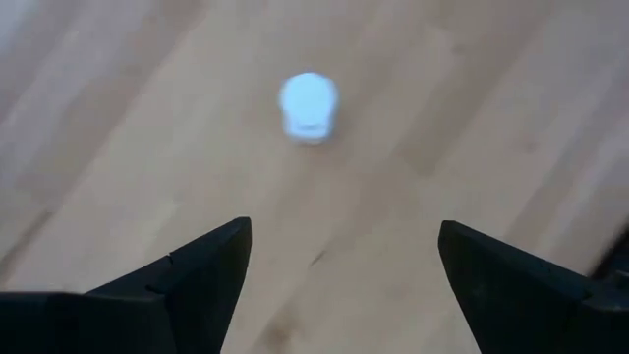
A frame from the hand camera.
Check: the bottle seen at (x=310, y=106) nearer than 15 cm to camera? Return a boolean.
False

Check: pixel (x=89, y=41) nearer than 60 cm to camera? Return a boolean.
True

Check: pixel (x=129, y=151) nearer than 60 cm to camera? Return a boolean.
True

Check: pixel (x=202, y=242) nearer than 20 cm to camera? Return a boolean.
True

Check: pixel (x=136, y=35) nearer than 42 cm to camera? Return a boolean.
True

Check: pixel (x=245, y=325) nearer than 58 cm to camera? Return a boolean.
True

